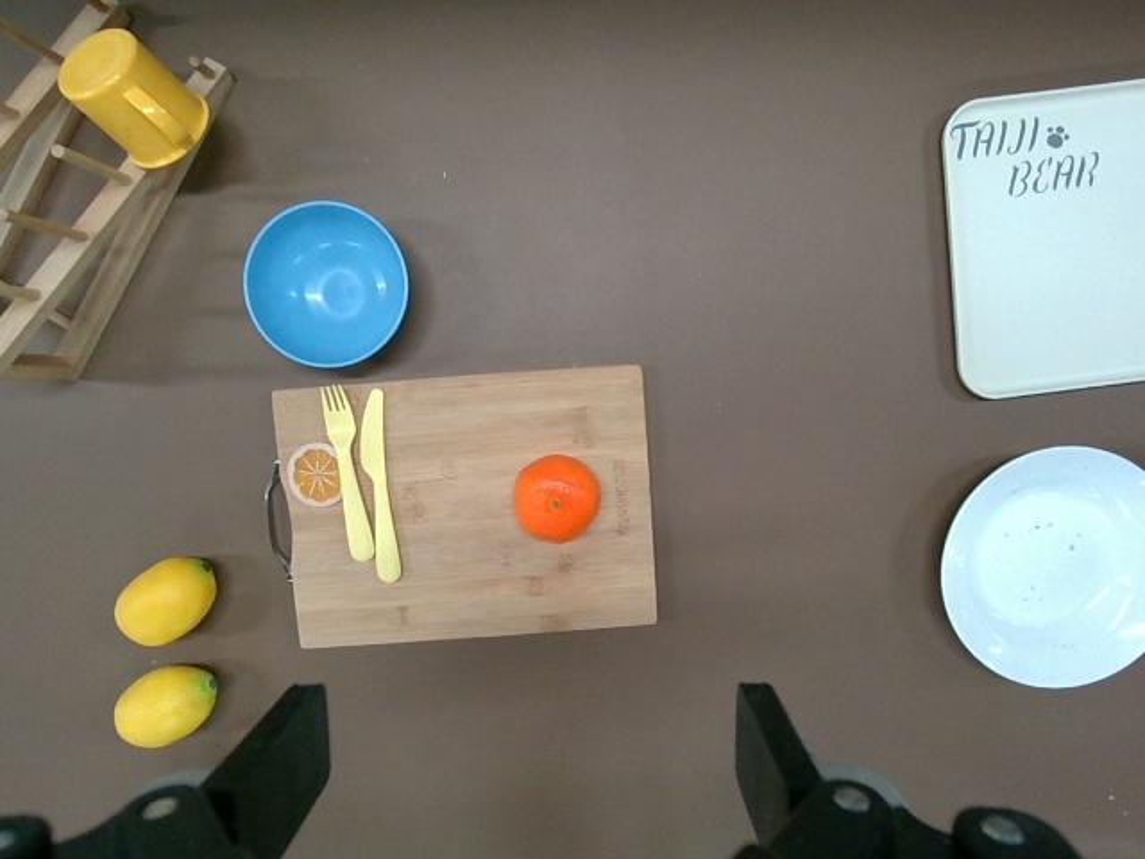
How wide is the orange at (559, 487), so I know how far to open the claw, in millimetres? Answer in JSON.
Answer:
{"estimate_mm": 71}
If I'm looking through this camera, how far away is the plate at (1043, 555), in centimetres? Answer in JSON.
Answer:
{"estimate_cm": 64.4}
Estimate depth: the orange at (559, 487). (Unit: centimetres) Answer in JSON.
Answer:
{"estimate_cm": 56.7}
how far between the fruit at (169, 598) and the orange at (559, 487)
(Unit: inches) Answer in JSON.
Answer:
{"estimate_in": 13.7}
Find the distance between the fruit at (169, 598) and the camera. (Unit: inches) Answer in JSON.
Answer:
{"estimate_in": 23.1}
